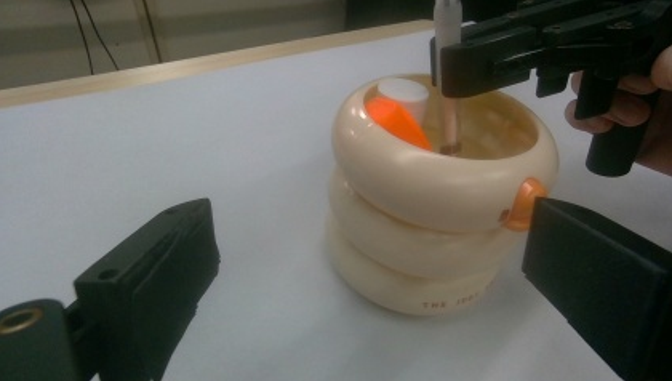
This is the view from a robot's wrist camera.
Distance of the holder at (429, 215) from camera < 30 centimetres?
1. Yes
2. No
1
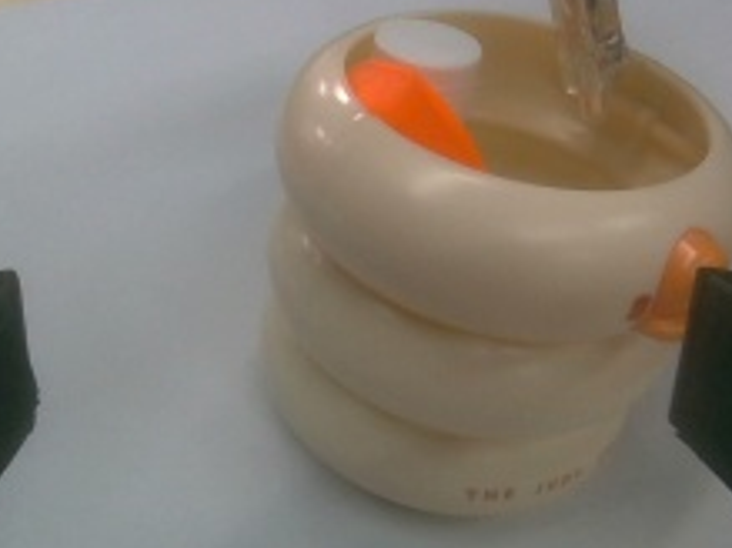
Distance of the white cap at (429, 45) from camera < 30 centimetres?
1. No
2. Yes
2
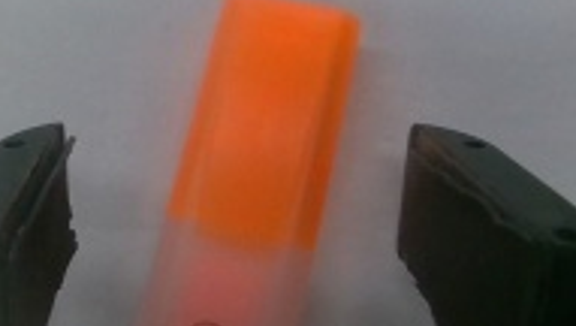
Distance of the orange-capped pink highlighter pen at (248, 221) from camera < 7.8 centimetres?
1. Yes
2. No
2
